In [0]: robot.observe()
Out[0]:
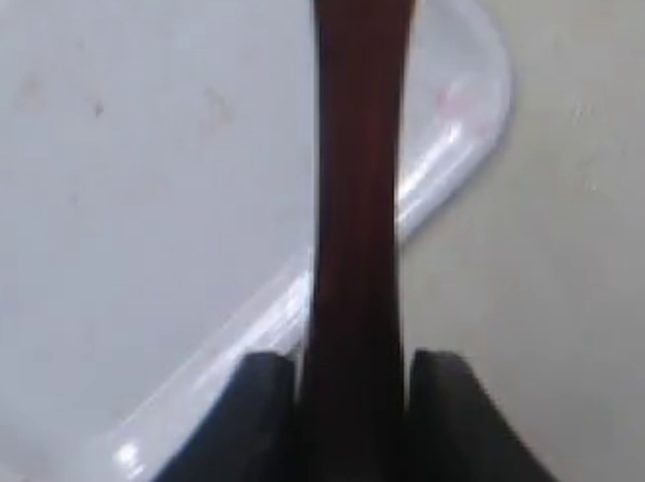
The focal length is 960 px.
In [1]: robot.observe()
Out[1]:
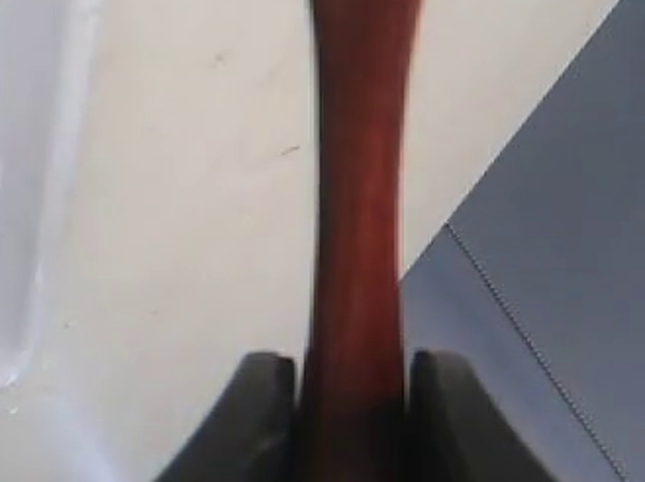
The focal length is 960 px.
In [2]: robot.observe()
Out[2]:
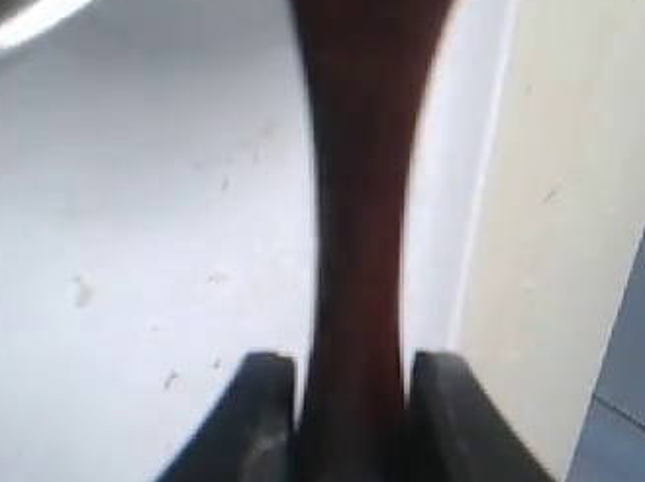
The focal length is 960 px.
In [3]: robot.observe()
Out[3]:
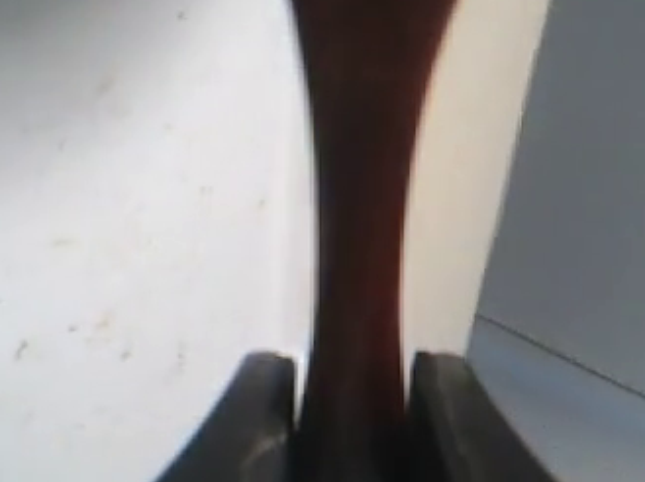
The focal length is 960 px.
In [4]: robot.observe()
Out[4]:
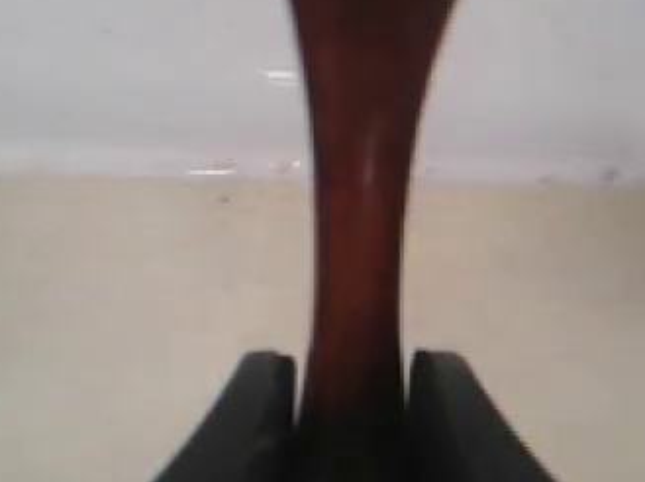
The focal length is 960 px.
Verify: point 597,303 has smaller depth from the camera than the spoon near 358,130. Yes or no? no
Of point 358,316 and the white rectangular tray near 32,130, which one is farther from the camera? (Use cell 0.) the white rectangular tray near 32,130
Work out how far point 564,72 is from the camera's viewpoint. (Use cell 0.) 31.0 centimeters
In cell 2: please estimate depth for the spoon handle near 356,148 9.2 centimeters
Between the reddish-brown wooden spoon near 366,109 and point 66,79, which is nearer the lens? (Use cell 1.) the reddish-brown wooden spoon near 366,109
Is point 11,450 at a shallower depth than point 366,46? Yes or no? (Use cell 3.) no
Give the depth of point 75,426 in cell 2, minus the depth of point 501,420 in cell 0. 10.5 centimeters
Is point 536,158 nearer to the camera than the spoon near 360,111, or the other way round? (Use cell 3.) the spoon near 360,111
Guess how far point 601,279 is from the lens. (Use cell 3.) 93.5 centimeters
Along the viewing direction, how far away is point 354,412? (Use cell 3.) 10.9 centimeters
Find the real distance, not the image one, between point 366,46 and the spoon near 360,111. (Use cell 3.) 0.6 centimeters
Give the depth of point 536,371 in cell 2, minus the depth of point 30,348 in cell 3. 28.0 centimeters
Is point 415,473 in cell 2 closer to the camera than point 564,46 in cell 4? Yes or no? yes
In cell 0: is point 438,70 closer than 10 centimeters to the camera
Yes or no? no
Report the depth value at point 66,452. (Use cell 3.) 25.5 centimeters
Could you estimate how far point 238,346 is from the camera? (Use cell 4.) 21.6 centimeters
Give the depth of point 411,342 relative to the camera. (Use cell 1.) 109.7 centimeters
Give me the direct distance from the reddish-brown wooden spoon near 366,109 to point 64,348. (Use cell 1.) 29.2 centimeters
